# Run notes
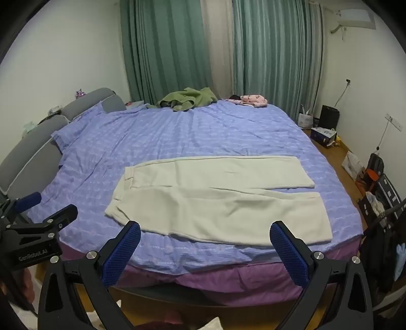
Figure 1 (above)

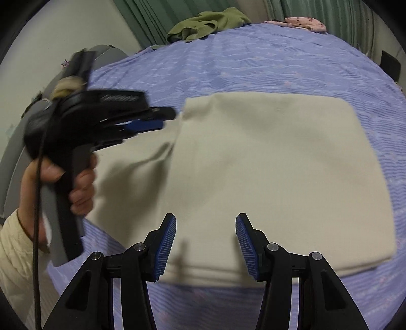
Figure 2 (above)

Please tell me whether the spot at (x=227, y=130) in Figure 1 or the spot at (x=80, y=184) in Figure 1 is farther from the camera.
the spot at (x=227, y=130) in Figure 1
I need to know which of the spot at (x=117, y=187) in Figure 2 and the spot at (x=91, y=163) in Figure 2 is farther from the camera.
the spot at (x=117, y=187) in Figure 2
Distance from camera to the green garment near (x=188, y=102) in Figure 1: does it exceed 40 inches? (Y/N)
Y
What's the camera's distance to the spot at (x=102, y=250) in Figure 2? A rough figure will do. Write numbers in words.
nine inches
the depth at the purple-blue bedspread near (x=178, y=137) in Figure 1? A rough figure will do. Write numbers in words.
thirty-eight inches
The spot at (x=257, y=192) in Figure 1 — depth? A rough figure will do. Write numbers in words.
twenty-three inches
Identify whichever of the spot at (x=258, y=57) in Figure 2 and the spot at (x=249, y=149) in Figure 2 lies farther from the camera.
the spot at (x=258, y=57) in Figure 2
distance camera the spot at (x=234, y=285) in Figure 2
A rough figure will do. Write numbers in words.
five inches
